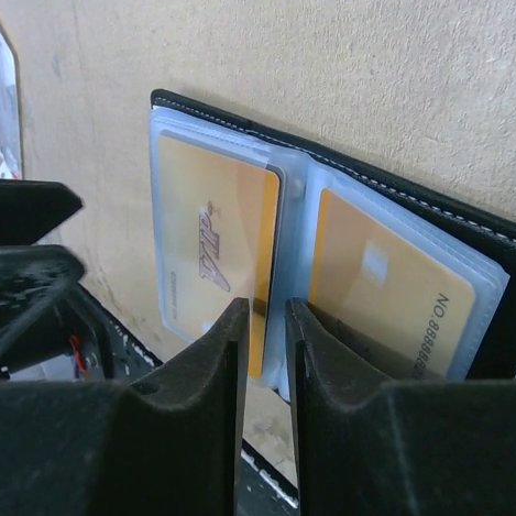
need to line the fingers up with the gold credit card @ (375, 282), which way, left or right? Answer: Right, as far as I can tell.
